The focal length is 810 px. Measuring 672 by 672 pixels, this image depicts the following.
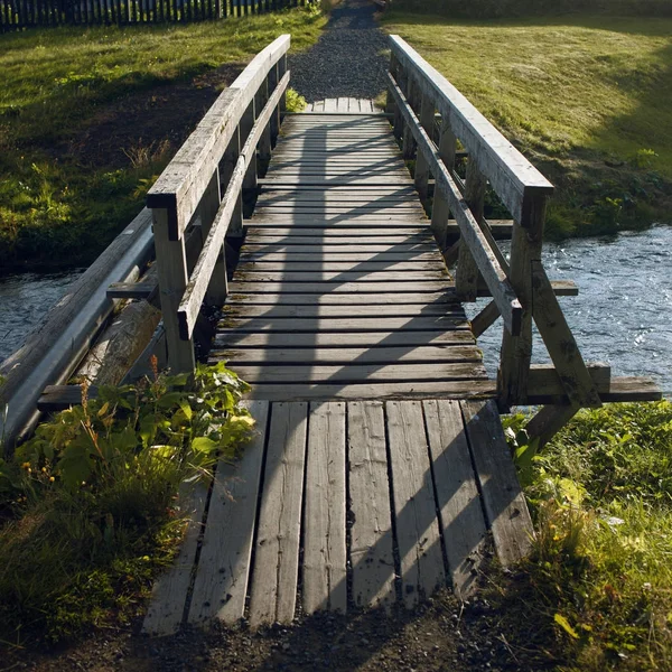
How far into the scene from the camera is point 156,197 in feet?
12.5

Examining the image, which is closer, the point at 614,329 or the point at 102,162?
the point at 614,329

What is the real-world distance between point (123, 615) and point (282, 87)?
944 centimetres

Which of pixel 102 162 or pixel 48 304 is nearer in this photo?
pixel 48 304

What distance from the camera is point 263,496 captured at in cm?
373

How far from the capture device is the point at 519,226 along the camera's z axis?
4.07 metres

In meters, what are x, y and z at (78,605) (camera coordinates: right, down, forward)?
(-0.96, 1.01, 3.03)

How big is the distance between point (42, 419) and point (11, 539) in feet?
5.78

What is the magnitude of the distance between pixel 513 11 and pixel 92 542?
2588 cm

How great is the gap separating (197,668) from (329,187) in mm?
6635

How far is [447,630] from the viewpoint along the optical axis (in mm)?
2992

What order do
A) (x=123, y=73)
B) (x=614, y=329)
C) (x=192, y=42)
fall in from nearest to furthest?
(x=614, y=329)
(x=123, y=73)
(x=192, y=42)

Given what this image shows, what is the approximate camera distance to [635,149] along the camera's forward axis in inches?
583

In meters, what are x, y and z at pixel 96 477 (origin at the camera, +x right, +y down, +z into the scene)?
(-1.07, 0.63, 3.61)

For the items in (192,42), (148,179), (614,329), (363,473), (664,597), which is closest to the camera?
(664,597)

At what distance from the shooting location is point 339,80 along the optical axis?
16.9 m

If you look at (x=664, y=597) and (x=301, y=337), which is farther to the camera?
(x=301, y=337)

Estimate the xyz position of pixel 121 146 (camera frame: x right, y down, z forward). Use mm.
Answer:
(-3545, -3138, 13383)

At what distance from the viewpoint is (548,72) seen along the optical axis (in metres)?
17.9

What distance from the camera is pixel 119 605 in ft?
10.1

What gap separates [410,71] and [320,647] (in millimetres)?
8116

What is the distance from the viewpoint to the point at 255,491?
3760 mm

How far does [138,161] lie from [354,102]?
13.1 feet
